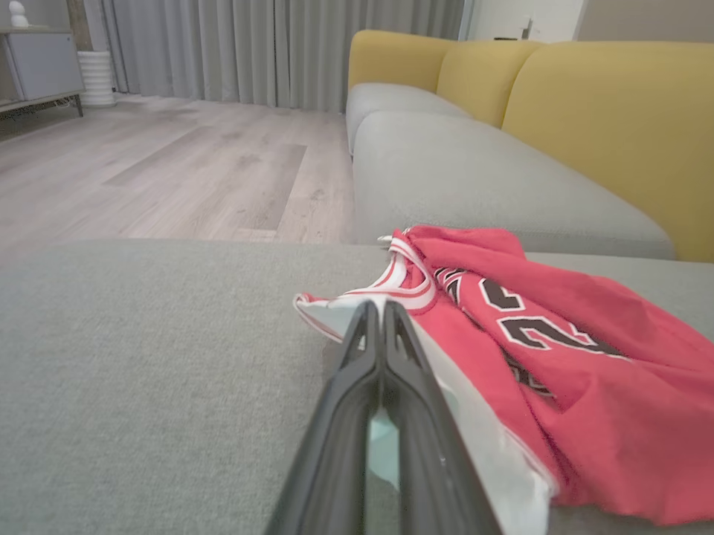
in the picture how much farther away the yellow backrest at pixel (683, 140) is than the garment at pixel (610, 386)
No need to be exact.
508 mm.
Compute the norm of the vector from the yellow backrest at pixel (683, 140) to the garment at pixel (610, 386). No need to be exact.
798 mm.
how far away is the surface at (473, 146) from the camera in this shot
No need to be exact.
977 mm.
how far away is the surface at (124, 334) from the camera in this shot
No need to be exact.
259 mm.
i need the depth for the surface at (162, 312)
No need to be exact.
282 mm.
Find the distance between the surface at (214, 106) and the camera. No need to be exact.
3074 mm.
